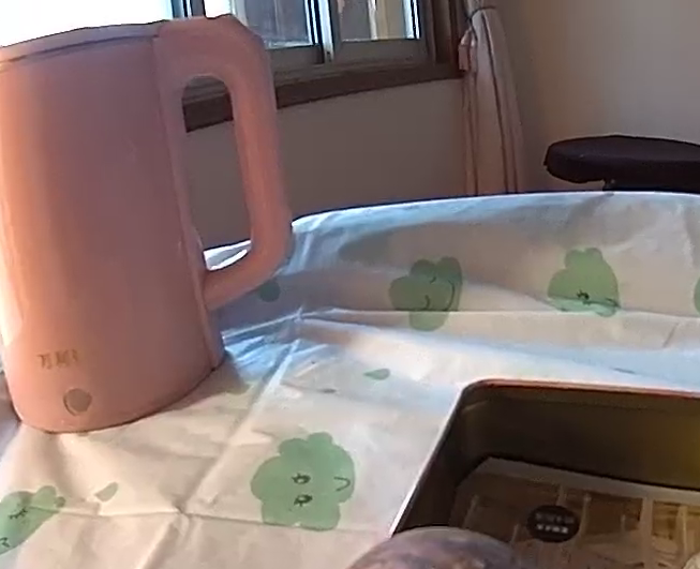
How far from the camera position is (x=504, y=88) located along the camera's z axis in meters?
2.287

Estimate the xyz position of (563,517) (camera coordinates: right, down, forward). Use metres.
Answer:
(0.077, 0.083, 0.217)

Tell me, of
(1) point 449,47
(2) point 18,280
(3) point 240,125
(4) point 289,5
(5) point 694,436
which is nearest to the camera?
(5) point 694,436

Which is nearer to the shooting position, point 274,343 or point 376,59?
point 274,343

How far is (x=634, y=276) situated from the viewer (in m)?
0.376

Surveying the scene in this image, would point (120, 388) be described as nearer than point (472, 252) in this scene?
Yes

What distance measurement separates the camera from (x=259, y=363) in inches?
15.03

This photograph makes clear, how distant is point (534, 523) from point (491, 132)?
223.3 centimetres

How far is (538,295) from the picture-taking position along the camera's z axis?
38.7cm

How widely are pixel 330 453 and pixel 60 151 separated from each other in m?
0.202

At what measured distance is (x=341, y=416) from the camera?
311 millimetres

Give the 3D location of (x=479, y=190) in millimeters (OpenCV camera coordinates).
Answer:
(472, -361, 2410)

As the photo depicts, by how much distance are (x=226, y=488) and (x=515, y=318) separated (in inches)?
7.53

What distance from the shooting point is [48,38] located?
0.956ft

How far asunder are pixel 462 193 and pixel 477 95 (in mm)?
373

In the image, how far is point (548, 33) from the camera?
7.825ft

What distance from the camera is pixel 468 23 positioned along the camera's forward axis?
223.2cm

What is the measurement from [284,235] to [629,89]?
7.596ft

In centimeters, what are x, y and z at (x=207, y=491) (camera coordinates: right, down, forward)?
(-6.3, 8.6, 26.7)

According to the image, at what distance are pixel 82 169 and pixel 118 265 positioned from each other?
55mm

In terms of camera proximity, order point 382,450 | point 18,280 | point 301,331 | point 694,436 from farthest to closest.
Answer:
point 301,331, point 18,280, point 382,450, point 694,436

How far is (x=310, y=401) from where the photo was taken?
0.327m
